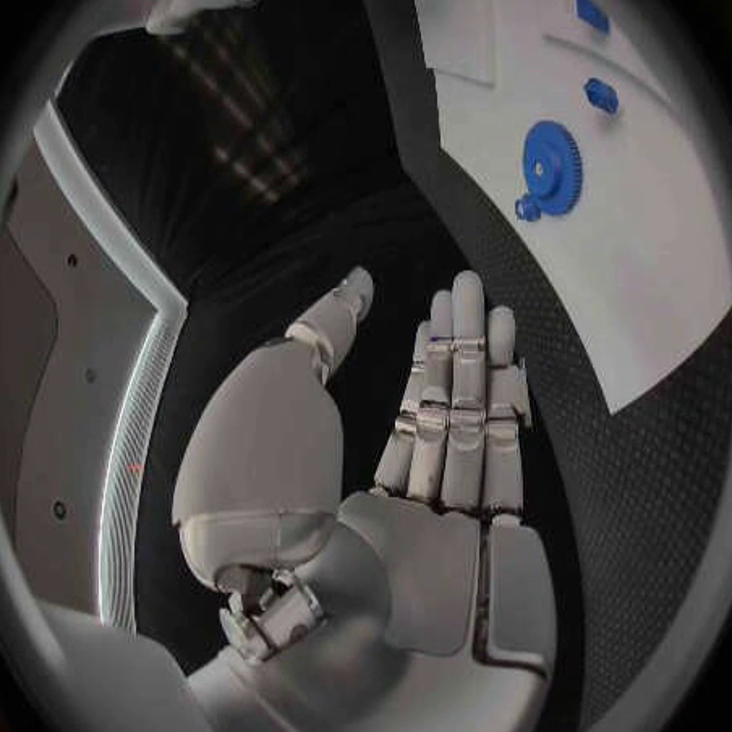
3D dist pixel (x=183, y=272) to pixel (x=258, y=187) (m) ... 0.77
pixel (x=178, y=306) z-depth (m) ... 1.25
point-to-point distance pixel (x=540, y=276)–pixel (x=178, y=306) (m) ... 1.90
lens-to-pixel (x=345, y=229) distance (m) ... 1.31
lens-to-pixel (x=234, y=327) distance (m) ... 1.22
pixel (x=234, y=327) to pixel (x=439, y=198) straight line (m) ... 1.27
